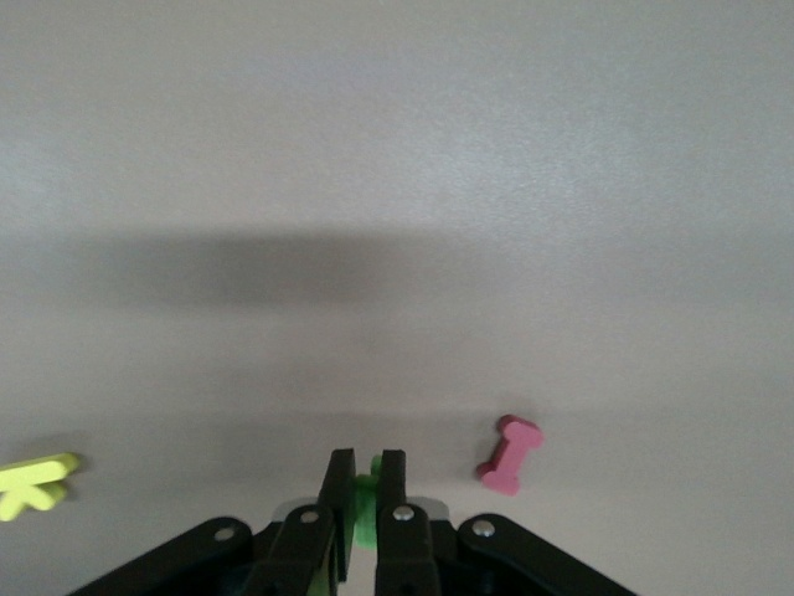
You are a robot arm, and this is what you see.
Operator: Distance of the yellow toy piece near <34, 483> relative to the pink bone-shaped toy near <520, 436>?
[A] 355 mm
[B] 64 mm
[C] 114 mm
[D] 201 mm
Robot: [D]
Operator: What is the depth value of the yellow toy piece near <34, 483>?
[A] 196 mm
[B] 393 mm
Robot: [A]
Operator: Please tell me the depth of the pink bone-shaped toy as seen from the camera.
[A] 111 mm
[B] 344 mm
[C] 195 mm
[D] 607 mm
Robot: [C]
